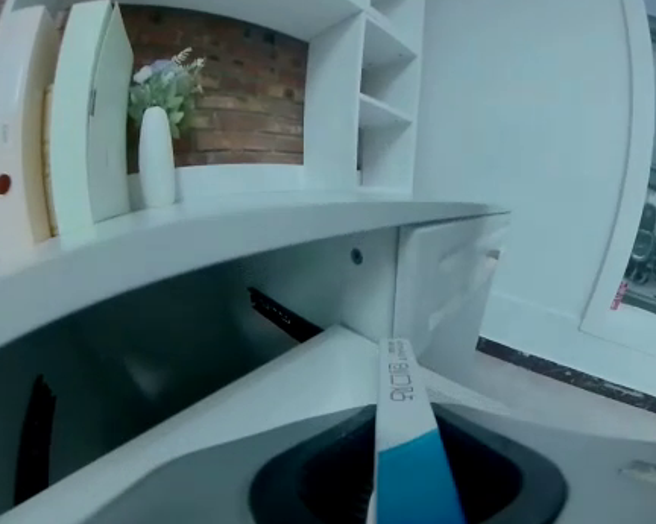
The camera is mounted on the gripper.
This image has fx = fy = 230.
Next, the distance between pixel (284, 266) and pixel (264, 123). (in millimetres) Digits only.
618
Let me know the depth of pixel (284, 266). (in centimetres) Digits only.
29.9
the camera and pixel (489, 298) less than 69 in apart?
yes
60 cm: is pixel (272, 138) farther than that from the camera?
yes
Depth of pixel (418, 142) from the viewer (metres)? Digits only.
0.979
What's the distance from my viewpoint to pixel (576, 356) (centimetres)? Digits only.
56.6
